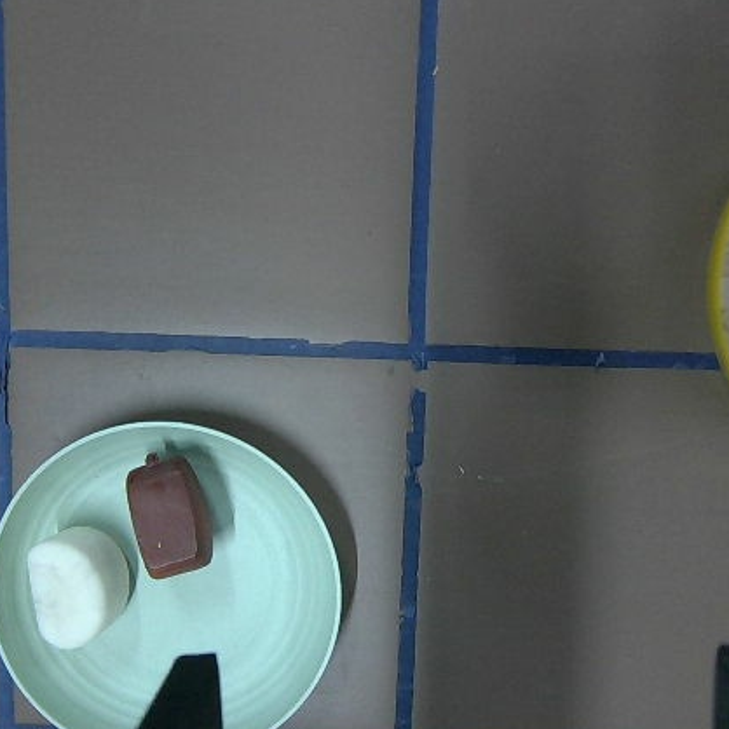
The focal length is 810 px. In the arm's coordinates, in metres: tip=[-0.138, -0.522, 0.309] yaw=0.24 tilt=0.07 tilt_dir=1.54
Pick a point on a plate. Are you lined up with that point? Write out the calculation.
Plate: at (260, 607)
Where the gripper would land: (415, 454)
Offset right in the image ≈ -0.094 m
Offset up in the image ≈ -0.091 m
Image right, in the arm's axes = (cos(yaw), sin(yaw)) = (cos(0.24), sin(0.24)) = (0.971, 0.238)
Image up, in the arm's axes = (-sin(yaw), cos(yaw)) = (-0.238, 0.971)
Move = offset right * image right + offset up * image up = -0.094 * (0.971, 0.238) + (-0.091) * (-0.238, 0.971) = (-0.070, -0.111) m
Goal = tip + move = (-0.138, -0.522) + (-0.070, -0.111) = (-0.208, -0.633) m
Distance to move = sqrt((-0.070)^2 + (-0.111)^2) = 0.131 m
Lined up (within 0.02 m)? 0.131 >= 0.02, so no
